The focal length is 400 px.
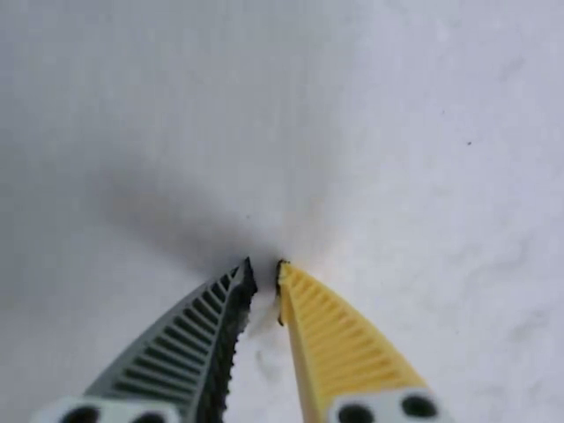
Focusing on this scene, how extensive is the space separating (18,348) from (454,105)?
161mm

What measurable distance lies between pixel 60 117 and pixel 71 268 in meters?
0.05

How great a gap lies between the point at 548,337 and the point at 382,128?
0.10 m

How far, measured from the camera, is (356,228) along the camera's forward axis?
0.12 meters

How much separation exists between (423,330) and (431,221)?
3.9 cm

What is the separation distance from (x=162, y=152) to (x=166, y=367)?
62 millimetres

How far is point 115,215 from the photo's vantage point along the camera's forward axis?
4.88 inches

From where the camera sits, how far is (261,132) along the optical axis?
11.7 centimetres

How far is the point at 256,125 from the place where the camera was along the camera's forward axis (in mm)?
116

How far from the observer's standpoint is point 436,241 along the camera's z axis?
126mm

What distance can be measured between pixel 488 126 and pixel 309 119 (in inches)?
2.04

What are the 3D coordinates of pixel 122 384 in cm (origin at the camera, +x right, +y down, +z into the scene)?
(-3.3, 3.5, 8.2)

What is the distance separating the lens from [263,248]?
12.8 cm

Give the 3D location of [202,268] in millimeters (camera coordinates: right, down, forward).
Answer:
(-27, 18, 130)

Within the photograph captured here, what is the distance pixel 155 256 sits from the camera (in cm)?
12.8

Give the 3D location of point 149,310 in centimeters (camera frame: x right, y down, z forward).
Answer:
(-4.5, 3.3, 13.5)

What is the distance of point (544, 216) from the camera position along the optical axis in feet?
0.41

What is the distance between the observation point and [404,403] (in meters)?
0.08
